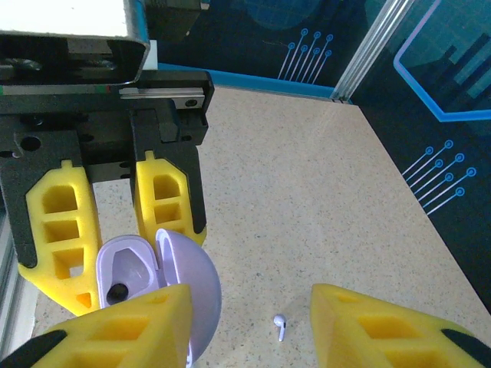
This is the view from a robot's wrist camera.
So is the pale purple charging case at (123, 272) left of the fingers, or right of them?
left
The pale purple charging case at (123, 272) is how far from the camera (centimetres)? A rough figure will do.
around 11 cm
